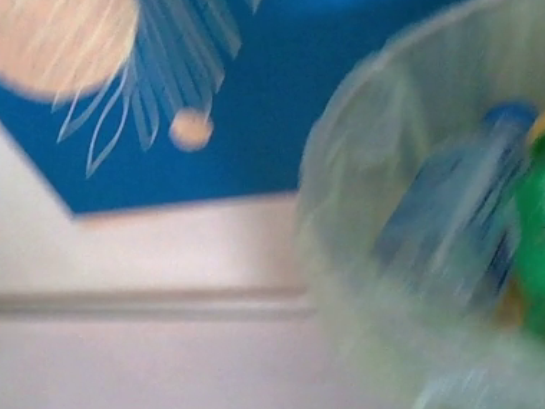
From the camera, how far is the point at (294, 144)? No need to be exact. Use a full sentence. The range from the camera to the point at (294, 144) is 47 centimeters.
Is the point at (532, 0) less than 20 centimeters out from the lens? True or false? False
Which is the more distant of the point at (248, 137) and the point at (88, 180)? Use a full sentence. Of the two, the point at (248, 137) and the point at (88, 180), the farther is the point at (88, 180).
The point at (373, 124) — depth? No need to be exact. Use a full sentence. The estimated depth of the point at (373, 124) from the camera is 33 centimeters.
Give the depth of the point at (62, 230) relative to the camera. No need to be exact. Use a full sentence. Relative to the camera, the point at (62, 230) sits at a depth of 62 centimeters.
